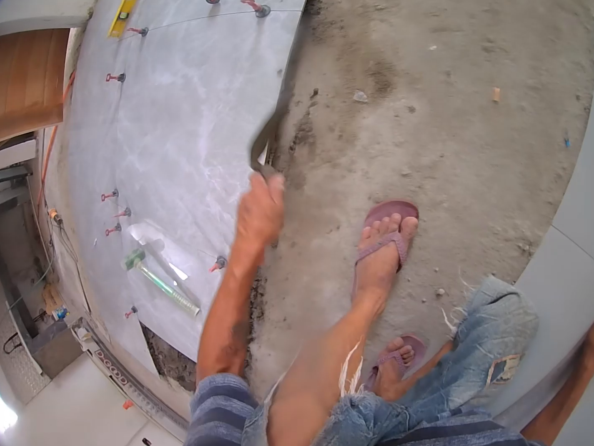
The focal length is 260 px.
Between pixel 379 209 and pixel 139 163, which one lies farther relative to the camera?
pixel 139 163

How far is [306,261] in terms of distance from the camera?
582 millimetres

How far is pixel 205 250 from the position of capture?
650 mm

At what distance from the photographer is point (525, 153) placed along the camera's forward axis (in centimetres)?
33.1

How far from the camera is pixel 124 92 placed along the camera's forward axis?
1.956 ft

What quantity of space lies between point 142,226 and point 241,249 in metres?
0.577

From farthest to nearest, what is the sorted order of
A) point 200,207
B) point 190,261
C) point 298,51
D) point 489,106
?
point 190,261 > point 200,207 > point 298,51 > point 489,106

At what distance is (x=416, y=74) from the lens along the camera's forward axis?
374 mm

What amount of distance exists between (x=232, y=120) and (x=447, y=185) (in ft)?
1.463

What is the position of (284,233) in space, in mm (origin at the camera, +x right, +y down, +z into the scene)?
(-29, 25, 586)

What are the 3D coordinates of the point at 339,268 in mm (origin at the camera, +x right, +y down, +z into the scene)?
(92, 98, 544)

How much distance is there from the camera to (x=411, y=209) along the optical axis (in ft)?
1.451

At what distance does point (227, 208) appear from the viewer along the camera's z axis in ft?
1.883

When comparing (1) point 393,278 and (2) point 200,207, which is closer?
(1) point 393,278

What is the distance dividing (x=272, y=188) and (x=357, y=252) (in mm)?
226

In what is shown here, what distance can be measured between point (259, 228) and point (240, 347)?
0.179 meters

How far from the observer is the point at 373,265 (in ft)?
1.538

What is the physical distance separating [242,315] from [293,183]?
292mm

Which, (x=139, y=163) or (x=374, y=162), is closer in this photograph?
(x=374, y=162)

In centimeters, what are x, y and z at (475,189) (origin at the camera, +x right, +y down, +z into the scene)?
(33.3, -6.6, 39.5)

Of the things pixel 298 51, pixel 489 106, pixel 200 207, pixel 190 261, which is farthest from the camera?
pixel 190 261

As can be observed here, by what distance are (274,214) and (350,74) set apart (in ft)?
0.976

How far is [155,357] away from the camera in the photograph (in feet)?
3.813
